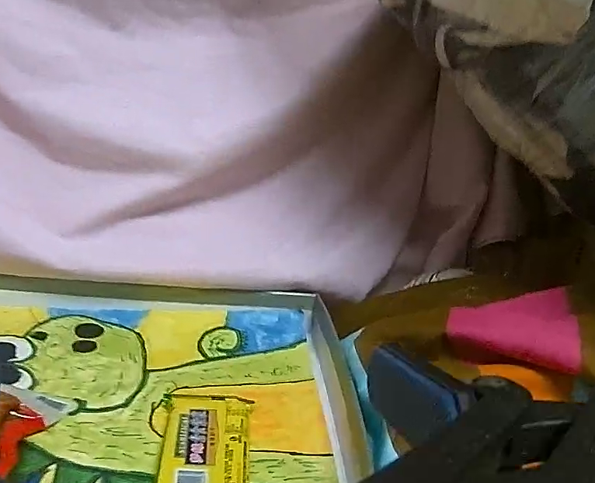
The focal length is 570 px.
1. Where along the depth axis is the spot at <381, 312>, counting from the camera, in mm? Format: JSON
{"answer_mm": 445}
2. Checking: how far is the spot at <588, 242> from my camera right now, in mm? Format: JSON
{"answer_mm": 503}
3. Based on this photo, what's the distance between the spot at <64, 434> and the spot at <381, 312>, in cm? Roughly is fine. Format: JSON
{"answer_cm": 25}
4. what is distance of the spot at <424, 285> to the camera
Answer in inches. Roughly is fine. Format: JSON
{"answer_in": 18}
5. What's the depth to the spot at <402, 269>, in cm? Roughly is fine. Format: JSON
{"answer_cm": 52}
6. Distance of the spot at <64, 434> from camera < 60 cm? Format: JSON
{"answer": true}
